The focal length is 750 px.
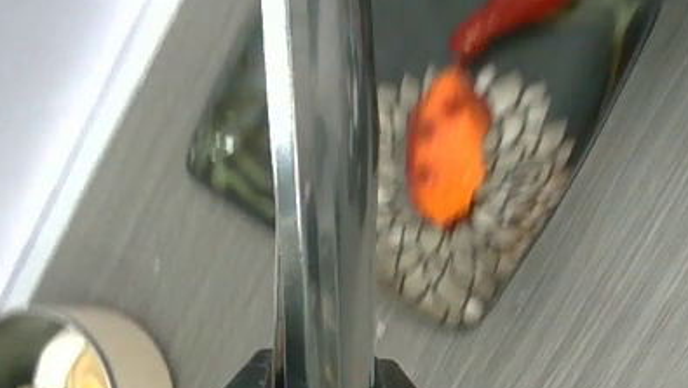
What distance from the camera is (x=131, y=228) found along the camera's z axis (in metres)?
0.462

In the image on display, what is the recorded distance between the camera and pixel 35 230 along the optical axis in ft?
1.598

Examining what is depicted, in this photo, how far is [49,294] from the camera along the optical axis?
477 mm

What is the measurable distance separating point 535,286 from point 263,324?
152mm

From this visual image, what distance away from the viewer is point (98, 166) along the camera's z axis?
1.564 ft

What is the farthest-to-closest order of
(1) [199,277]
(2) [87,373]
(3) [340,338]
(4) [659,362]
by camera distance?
(1) [199,277]
(2) [87,373]
(4) [659,362]
(3) [340,338]

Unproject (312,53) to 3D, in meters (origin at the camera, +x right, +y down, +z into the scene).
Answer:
(-0.004, -0.020, 0.110)

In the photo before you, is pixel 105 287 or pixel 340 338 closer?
pixel 340 338

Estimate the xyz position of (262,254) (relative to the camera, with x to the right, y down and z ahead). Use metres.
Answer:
(-0.047, 0.036, 0.431)

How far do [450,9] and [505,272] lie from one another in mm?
140

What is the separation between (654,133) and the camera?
1.207ft

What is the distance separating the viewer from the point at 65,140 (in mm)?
484

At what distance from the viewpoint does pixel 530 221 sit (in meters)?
0.362

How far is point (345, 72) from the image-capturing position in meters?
0.112

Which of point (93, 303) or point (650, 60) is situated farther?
point (93, 303)

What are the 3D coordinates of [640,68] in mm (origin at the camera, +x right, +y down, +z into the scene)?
(144, -60, 375)

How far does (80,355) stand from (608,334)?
28.6 centimetres

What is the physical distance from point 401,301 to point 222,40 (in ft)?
0.637

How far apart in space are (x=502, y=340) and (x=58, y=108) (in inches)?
11.96

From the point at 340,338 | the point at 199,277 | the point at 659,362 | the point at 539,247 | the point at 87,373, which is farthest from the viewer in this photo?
the point at 199,277

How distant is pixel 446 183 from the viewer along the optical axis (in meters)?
0.373

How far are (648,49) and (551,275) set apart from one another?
0.390ft
